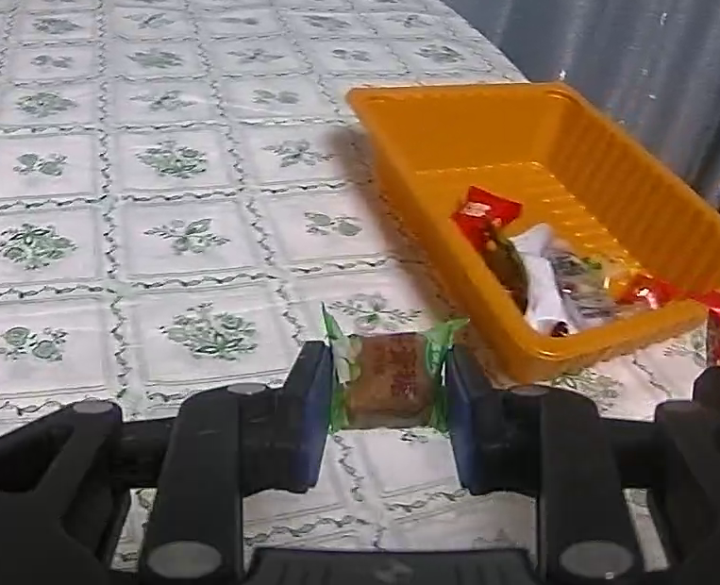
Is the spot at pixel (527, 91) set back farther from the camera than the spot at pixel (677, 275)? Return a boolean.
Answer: true
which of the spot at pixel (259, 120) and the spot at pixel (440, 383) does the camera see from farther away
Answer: The spot at pixel (259, 120) is the more distant one.
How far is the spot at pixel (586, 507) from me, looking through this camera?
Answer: 2.9 inches.
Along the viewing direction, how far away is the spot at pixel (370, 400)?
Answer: Around 5.5 inches.
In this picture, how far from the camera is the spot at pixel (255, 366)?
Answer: Maybe 15.2 inches.
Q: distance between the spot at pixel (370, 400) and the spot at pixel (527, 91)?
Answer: 18.9 inches
